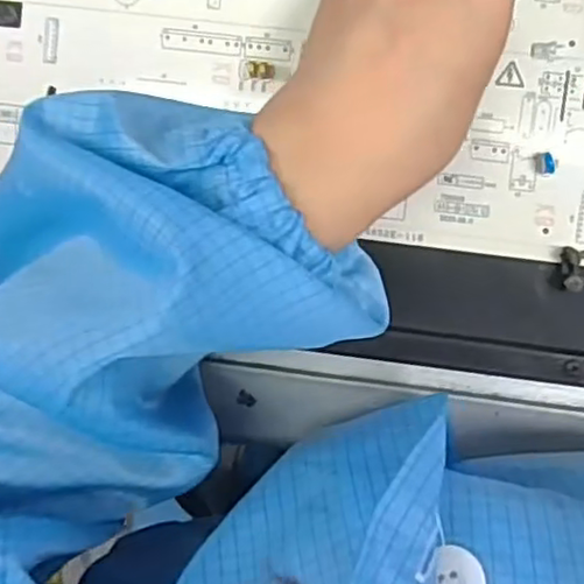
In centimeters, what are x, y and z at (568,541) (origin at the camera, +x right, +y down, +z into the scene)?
(7.8, 6.9, 21.6)

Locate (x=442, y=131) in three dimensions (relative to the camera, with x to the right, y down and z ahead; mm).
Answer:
(52, -55, 247)

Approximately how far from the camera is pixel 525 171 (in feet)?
1.052

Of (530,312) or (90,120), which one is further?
(530,312)

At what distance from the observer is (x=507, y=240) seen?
1.080ft

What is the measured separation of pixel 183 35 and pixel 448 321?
0.177 metres

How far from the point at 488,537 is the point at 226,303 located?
10.1cm

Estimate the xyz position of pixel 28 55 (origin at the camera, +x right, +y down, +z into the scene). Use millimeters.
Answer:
(-121, -109, 337)

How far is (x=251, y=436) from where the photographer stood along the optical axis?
0.352 m

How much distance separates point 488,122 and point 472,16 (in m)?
0.090

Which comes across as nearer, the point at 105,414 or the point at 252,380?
the point at 105,414

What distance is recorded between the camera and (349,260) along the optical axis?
287 mm

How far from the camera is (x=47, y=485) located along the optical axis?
0.259 m

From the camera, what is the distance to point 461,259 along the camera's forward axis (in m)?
0.335

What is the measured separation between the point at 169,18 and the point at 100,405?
187mm

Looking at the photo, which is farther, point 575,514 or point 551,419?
point 551,419

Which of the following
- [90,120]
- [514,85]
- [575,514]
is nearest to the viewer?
[575,514]

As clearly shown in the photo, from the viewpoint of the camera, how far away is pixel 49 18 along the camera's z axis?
1.095 ft

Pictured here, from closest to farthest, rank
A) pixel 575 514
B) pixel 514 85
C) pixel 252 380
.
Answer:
pixel 575 514
pixel 514 85
pixel 252 380

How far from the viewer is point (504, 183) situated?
324mm

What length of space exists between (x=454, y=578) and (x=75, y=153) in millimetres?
170

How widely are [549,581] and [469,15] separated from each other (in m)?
0.171

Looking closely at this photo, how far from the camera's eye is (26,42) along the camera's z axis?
1.103 feet
